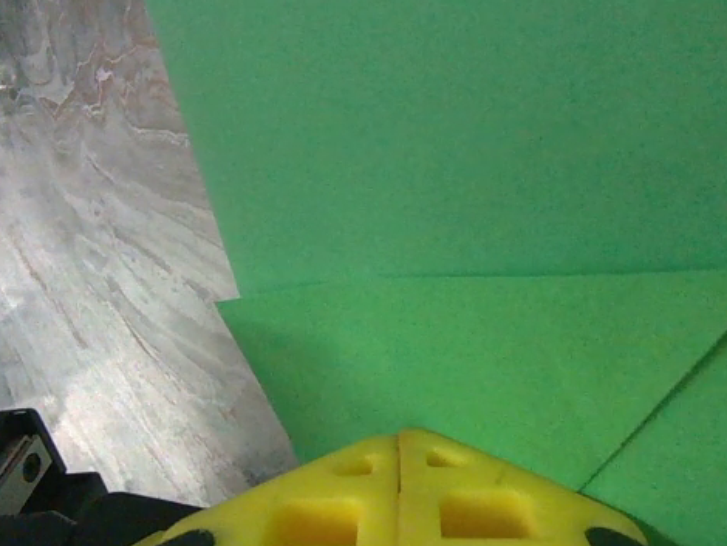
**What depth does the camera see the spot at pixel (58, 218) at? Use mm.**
240 mm

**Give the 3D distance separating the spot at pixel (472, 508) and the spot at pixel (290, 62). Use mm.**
66 mm

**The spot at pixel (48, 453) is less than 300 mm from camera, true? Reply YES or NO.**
YES

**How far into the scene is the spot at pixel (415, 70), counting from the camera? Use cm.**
7.0 cm

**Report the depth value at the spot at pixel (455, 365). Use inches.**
3.2 in

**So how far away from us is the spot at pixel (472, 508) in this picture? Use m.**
0.073 m

